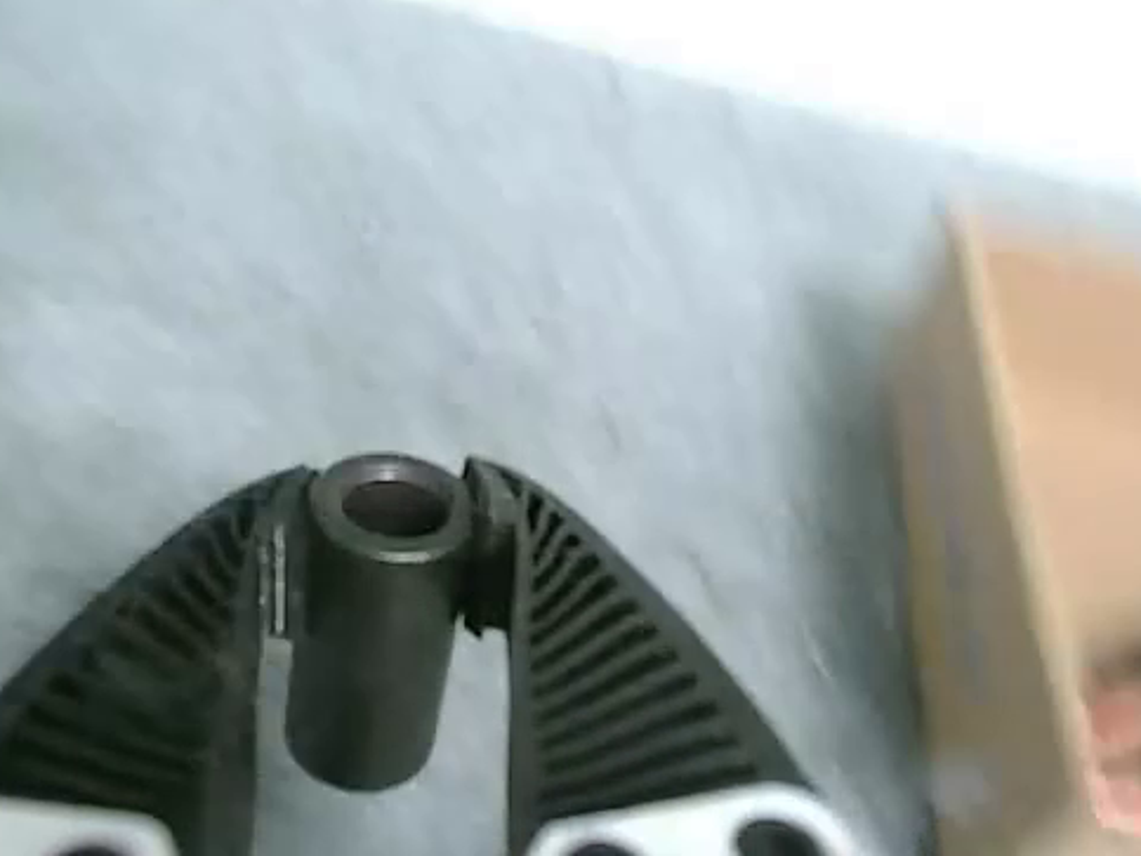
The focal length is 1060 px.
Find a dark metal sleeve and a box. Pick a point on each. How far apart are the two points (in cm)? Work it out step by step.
Dark metal sleeve: pixel (383, 515), depth ≈ 12.4 cm
Box: pixel (1038, 347), depth ≈ 28.3 cm
Difference in the image plane ≈ 16.5 cm
Depth difference = 28.3 − 12.4 = 15.9 cm
Straight-line distance = √(difference in the image plane² + depth difference²) = √(16.5² + 15.9²) = 22.9 cm
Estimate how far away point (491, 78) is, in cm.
36.3
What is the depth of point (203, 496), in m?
0.229
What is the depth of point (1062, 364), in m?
0.280
